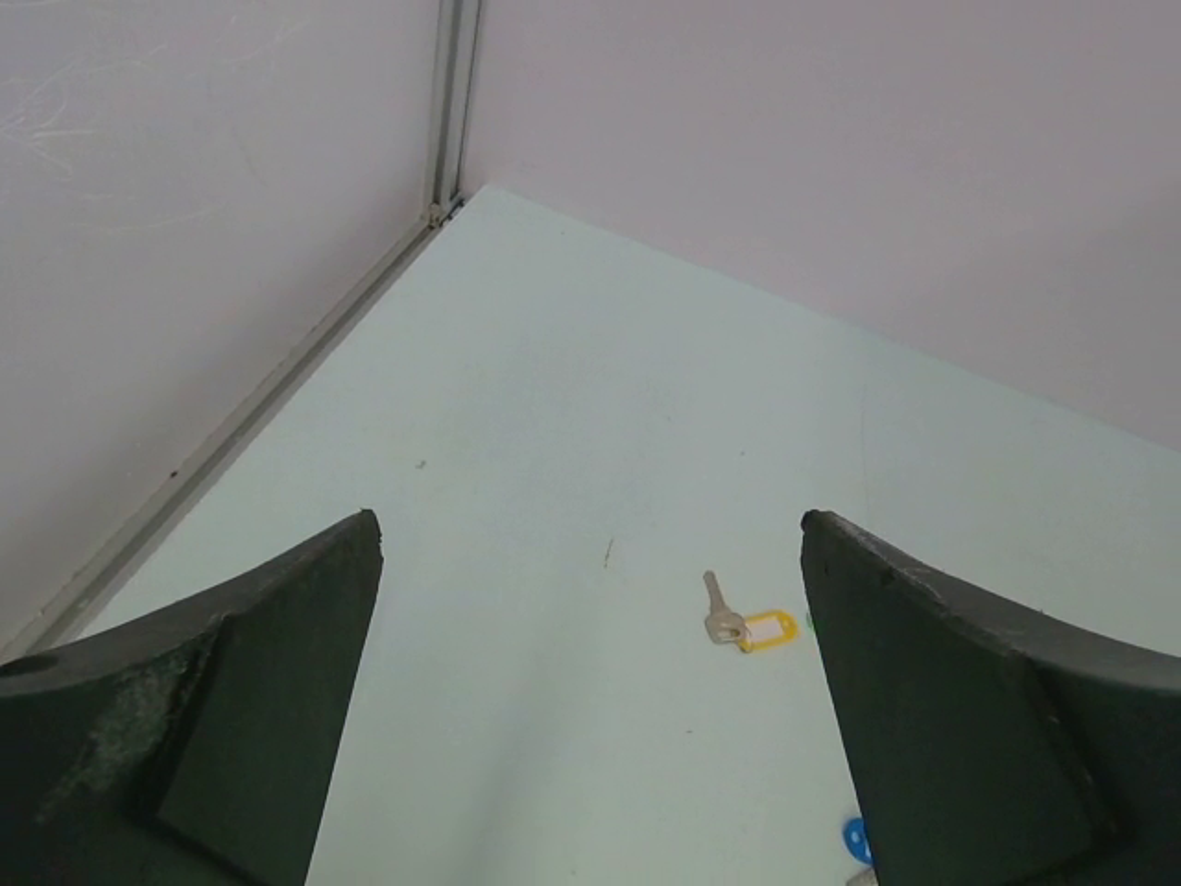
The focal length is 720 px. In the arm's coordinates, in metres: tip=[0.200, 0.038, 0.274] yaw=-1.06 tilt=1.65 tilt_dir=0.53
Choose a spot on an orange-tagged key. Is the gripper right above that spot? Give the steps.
Orange-tagged key: pixel (768, 628)
Where the gripper would land: (459, 872)
Error right in the image ≈ 0.182 m
Error up in the image ≈ 0.150 m
Image right, in the arm's axes = (cos(yaw), sin(yaw)) = (cos(-1.06), sin(-1.06)) = (0.489, -0.872)
Image up, in the arm's axes = (-sin(yaw), cos(yaw)) = (0.872, 0.489)
Move = error right · image right + error up · image up = 0.182 · (0.489, -0.872) + 0.150 · (0.872, 0.489) = (0.220, -0.085) m
New position = tip + move = (0.200, 0.038) + (0.220, -0.085) = (0.420, -0.047) m
Distance to move = √(0.220² + (-0.085)²) = 0.236 m
Lined up (within 0.02 m)? 0.236 ≥ 0.02, so no
